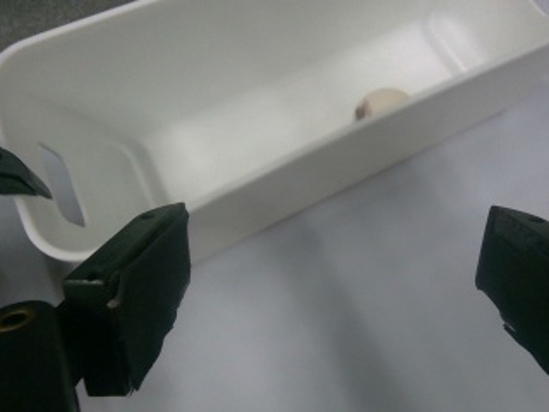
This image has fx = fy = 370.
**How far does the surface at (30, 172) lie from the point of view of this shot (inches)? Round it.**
5

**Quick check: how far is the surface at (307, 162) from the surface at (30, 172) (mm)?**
98

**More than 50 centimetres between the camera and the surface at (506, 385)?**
no

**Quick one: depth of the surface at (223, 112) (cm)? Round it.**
25

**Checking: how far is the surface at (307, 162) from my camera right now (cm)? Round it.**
15

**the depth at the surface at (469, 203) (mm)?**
228

